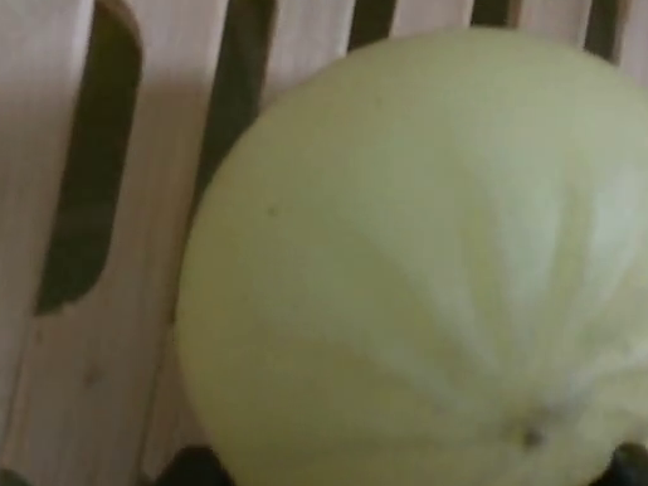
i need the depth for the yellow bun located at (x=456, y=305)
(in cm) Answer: That's 9.9 centimeters.
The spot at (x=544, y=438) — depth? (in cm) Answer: I'd estimate 10.1 centimeters.
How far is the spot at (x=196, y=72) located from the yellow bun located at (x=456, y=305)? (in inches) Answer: Roughly 1.9 inches.
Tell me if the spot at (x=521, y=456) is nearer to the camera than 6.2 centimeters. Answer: nope
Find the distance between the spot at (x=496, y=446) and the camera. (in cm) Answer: Around 9.9 centimeters.
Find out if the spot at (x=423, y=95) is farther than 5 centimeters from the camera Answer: yep
